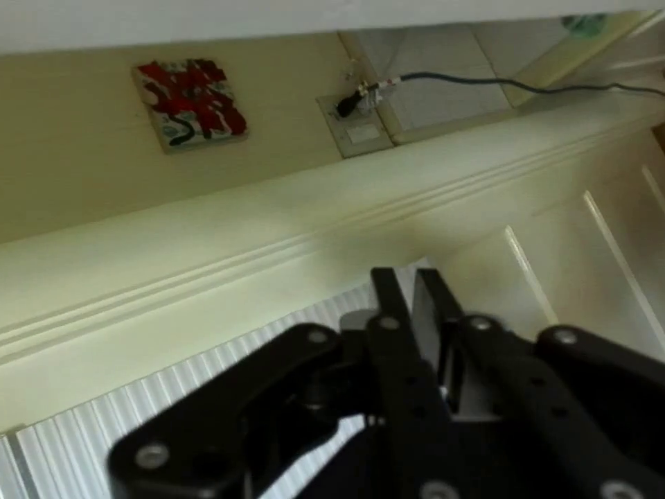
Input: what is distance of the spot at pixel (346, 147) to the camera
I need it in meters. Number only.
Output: 0.826
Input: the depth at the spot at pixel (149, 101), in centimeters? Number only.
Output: 66.9
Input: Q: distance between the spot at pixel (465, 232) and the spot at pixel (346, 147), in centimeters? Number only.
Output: 29.4
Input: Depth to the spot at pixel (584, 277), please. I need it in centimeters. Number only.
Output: 122.2
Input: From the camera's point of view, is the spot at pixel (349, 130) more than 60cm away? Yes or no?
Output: yes
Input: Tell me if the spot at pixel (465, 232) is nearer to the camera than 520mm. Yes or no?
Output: no
